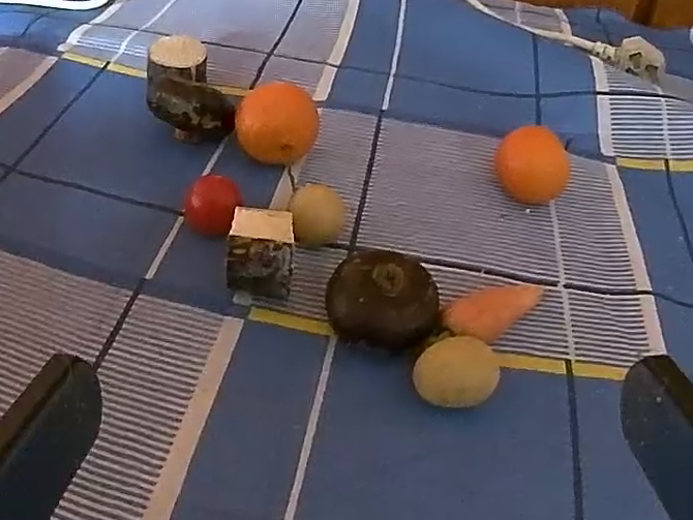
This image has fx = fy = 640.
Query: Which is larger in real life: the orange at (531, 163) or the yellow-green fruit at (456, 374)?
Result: orange
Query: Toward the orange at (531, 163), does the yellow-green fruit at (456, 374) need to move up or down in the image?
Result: up
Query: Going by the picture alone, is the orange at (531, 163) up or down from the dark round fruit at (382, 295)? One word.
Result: up
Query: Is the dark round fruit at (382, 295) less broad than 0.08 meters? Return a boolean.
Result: true
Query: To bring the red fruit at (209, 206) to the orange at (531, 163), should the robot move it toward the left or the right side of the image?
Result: right
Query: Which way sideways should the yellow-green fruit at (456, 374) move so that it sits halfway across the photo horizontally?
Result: left
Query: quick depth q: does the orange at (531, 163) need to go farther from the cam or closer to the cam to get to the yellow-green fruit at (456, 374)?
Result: closer
